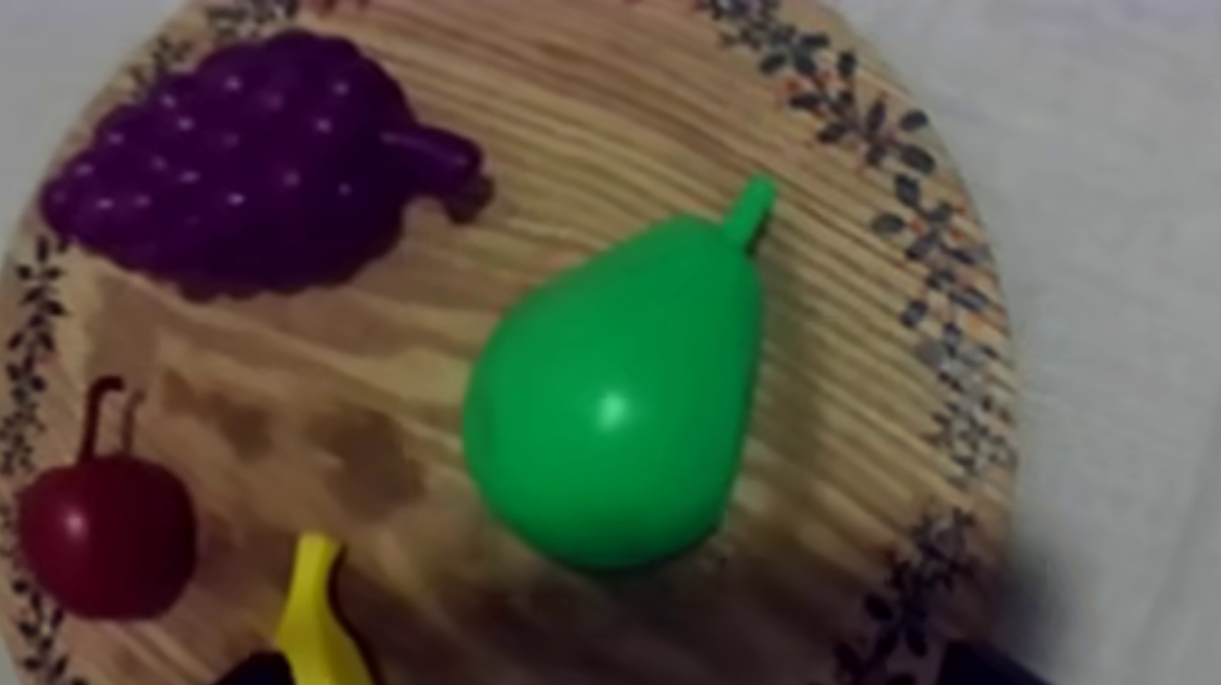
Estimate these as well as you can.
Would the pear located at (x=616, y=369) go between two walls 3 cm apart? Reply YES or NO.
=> NO.
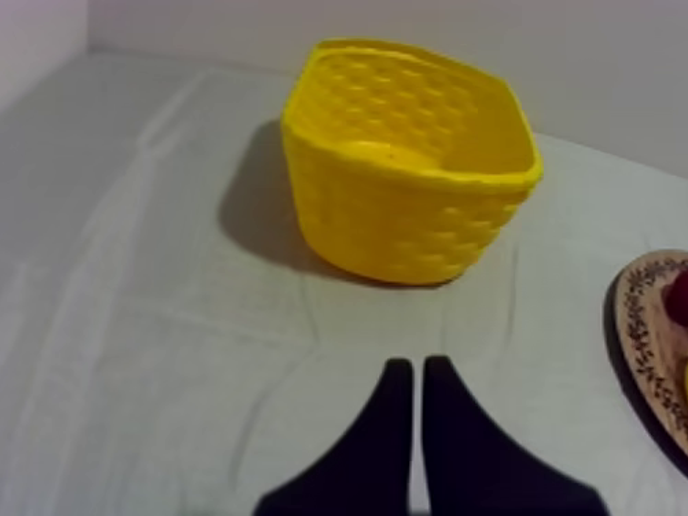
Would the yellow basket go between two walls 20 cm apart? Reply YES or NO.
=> YES.
